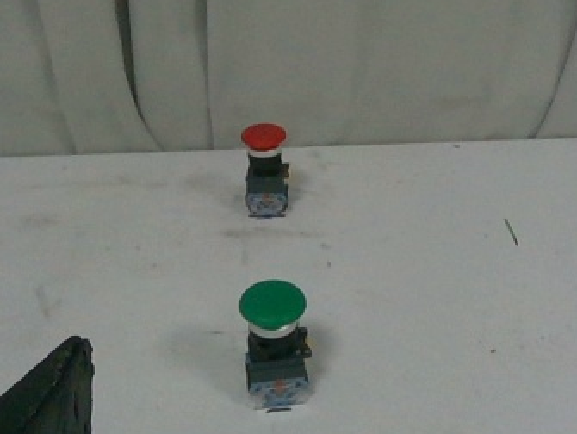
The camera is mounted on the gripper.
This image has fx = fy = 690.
Tell me the distance from the viewpoint to the green button near (274, 341). Round it.

Estimated at 39 centimeters.

Let me know the depth of the red button near (264, 166). Round it.

I'd estimate 58 centimeters.

What's the camera depth reading for pixel (238, 26)? Round it.

61 centimeters from the camera.

Less than 25 centimeters between the lens and pixel (104, 305)?

No.

What's the range from the camera to pixel (88, 293)? Round it.

Roughly 52 centimeters from the viewpoint.

What is the distance between the red button near (264, 166) and pixel (238, 26), measured point to point? Round it.

Just about 13 centimeters.

